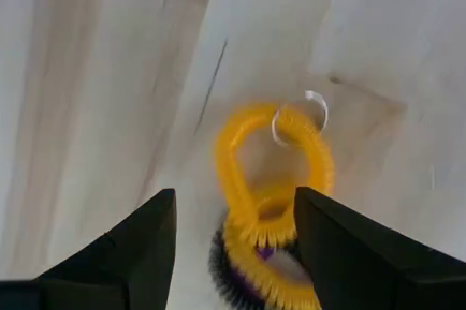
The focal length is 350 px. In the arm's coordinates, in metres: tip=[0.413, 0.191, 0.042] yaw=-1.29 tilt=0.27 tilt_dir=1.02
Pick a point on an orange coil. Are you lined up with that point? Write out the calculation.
Orange coil: at (270, 175)
Spot straight below the gripper: (248, 186)
Error right in the image ≈ 0.008 m
Error up in the image ≈ 0.000 m
Image right, in the arm's axes = (cos(yaw), sin(yaw)) = (cos(-1.29), sin(-1.29)) = (0.277, -0.961)
Image up, in the arm's axes = (-sin(yaw), cos(yaw)) = (0.961, 0.277)
Move = error right · image right + error up · image up = 0.008 · (0.277, -0.961) + 0.000 · (0.961, 0.277) = (0.002, -0.008) m
New position = tip + move = (0.413, 0.191) + (0.002, -0.008) = (0.415, 0.183) m
Distance to move = √(0.002² + (-0.008)²) = 0.008 m
Lined up (within 0.02 m)? 0.008 < 0.02, so yes
